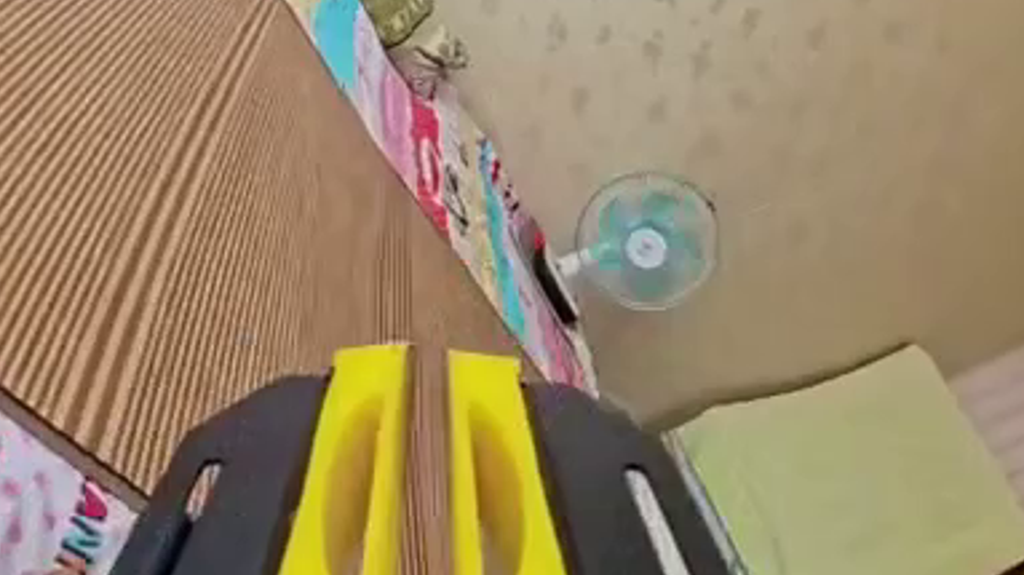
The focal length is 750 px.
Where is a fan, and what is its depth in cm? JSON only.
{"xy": [645, 242], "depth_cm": 203.4}
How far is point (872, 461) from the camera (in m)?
2.553
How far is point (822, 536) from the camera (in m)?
2.488
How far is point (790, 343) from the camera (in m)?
2.746
